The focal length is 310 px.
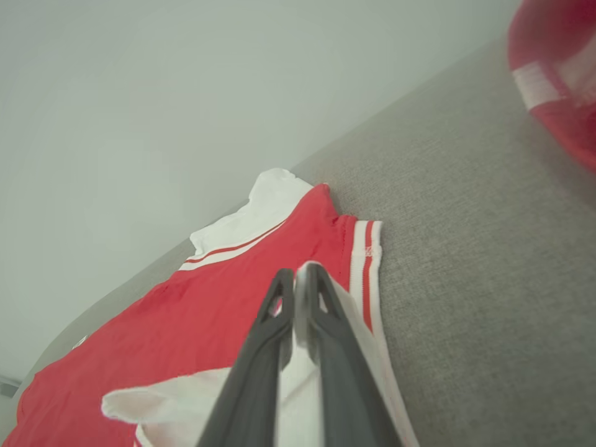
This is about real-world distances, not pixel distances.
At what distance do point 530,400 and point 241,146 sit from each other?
0.487 m

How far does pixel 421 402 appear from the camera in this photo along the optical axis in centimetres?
10.6

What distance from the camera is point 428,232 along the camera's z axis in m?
0.160

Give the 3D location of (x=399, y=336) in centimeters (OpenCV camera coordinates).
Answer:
(4.4, 4.9, 12.9)

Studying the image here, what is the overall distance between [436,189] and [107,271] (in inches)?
29.58

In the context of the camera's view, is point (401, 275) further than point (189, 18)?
No

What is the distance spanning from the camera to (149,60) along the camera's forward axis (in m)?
0.443

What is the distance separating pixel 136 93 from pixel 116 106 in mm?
44

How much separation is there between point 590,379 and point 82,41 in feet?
1.971

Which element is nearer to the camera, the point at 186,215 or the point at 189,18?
the point at 189,18

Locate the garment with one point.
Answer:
[210, 311]

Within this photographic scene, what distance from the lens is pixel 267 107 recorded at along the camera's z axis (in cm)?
47.2

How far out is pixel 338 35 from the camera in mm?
413

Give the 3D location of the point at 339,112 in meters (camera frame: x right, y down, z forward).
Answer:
(0.062, -0.165, 0.470)

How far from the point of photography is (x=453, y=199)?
16.6cm

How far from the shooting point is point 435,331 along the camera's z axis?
12.1 cm

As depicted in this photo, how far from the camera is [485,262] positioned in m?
0.129

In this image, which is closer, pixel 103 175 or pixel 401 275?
pixel 401 275
